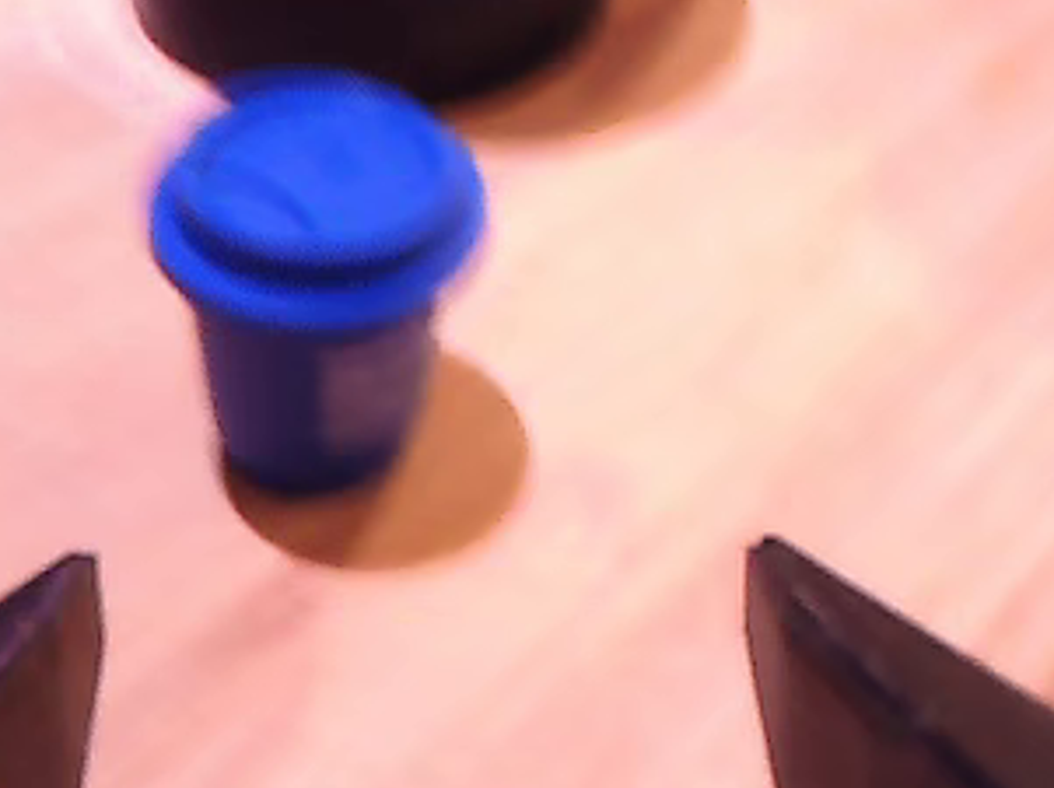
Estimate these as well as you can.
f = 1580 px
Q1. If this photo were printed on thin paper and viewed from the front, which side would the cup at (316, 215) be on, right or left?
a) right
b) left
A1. b)

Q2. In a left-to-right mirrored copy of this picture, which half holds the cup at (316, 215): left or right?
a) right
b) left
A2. a)

